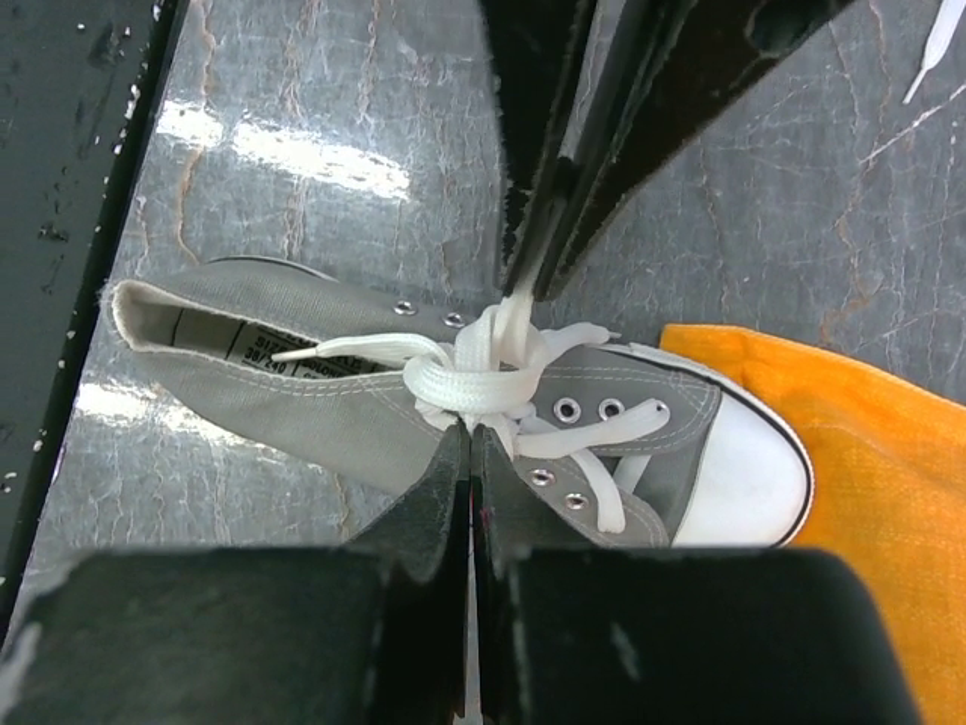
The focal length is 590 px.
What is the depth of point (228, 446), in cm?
23.3
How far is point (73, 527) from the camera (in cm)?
22.7
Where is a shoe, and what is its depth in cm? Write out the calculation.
Pixel: (649, 452)
Endpoints: (111, 307), (813, 482)
Size in the image = √((813 - 111)² + (482 - 307)²) = 723 px
True size ≈ 24.1 cm
Distance from the camera = focal length · true size / size in the image = 590 · 24.1 / 723 = 19.7 cm
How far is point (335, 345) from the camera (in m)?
0.181
